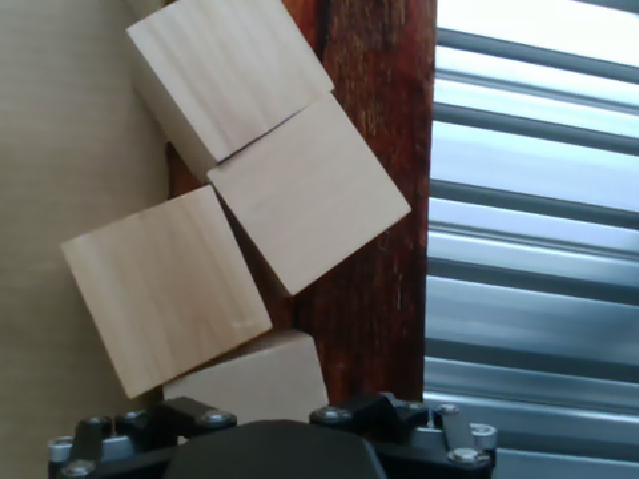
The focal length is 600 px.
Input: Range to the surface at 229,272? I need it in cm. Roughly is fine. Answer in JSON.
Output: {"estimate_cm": 22}
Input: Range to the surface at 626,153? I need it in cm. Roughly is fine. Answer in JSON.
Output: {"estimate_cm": 33}
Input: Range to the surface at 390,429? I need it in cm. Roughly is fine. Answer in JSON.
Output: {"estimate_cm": 17}
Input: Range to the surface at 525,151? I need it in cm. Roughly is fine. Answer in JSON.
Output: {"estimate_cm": 32}
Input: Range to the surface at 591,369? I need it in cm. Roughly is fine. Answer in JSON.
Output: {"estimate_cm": 32}
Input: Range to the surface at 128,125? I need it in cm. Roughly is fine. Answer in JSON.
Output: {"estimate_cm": 28}
